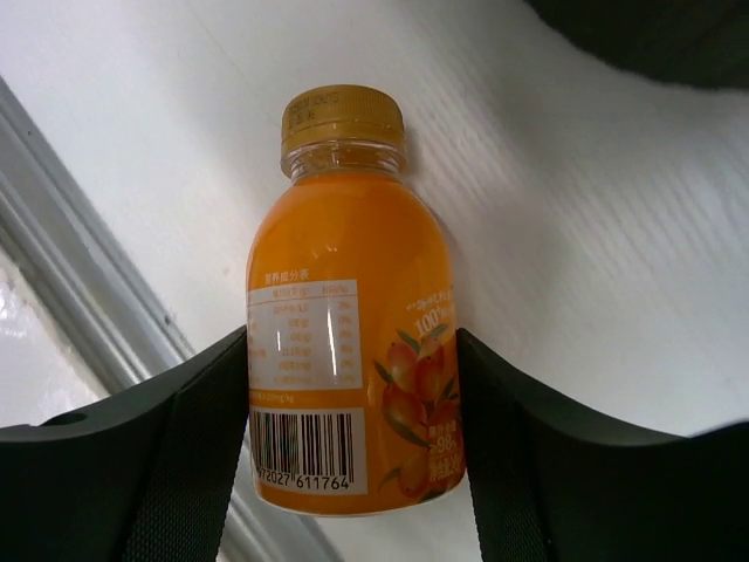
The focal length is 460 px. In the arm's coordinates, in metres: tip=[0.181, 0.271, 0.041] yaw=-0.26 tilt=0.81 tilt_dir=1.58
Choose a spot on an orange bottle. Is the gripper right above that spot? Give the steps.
Orange bottle: pixel (355, 392)
Spot straight below the gripper: (379, 322)
Gap right in the picture ≈ 0.015 m, ignoring height (the point only appears left of the landing spot because of the viewpoint)
Gap up in the picture ≈ -0.001 m
Picture right, in the arm's axes = (cos(yaw), sin(yaw)) = (cos(-0.26), sin(-0.26)) = (0.966, -0.257)
Picture up, in the arm's axes = (-sin(yaw), cos(yaw)) = (0.257, 0.966)
Move = gap right · picture right + gap up · picture up = 0.015 · (0.966, -0.257) + (-0.001) · (0.257, 0.966) = (0.014, -0.005) m
Goal = tip + move = (0.181, 0.271) + (0.014, -0.005) = (0.195, 0.266) m
Length of the move = √(0.014² + (-0.005)²) = 0.015 m
Lined up (within 0.02 m)? 0.015 < 0.02, so yes
